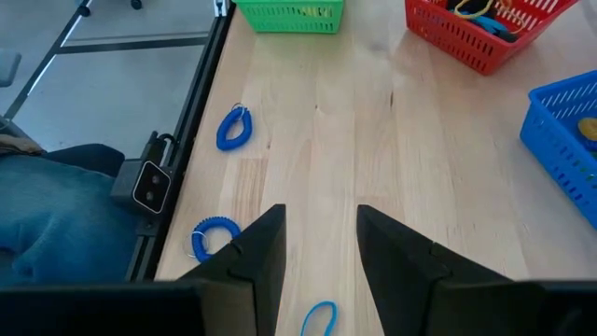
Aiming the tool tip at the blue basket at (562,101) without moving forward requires 9 inches right and 1 inch up.
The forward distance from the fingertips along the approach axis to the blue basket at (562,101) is 7 inches.
